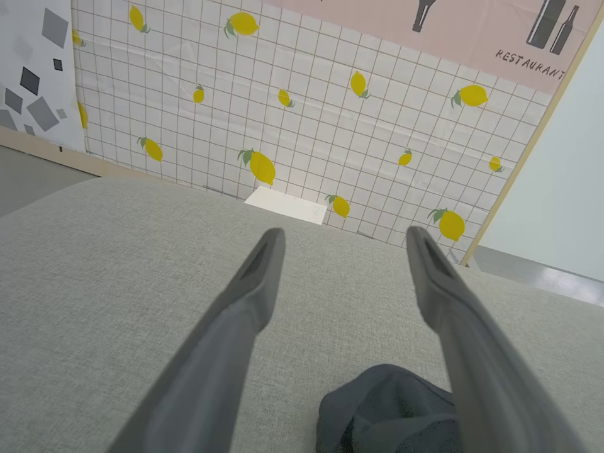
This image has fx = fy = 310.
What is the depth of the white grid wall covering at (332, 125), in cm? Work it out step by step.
Real size ~ 117.5 cm
Edges: (75, 50), (507, 177)
Apparent size = sqrt((507 - 75)**2 + (177 - 50)**2) = 450 px
Depth = focal length * real size / apparent size = 310 * 117.5 / 450 = 80.9 cm
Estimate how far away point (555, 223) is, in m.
1.002
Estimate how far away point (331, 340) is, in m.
0.254
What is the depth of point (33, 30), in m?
0.769
